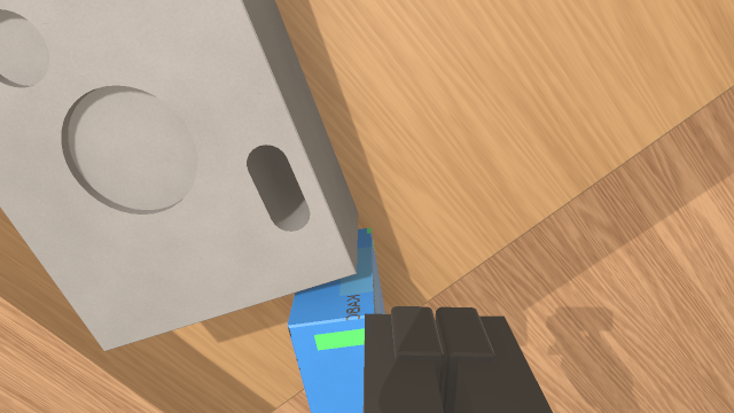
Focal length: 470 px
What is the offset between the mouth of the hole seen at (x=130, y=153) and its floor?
0.4 cm
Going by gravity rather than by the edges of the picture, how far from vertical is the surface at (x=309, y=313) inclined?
0 degrees
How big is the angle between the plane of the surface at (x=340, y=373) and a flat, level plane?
0 degrees
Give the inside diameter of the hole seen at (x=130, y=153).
4.9 cm
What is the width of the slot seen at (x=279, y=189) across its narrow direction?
1.6 cm
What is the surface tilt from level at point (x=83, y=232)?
0 degrees
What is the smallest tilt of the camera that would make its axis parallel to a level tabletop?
67 degrees
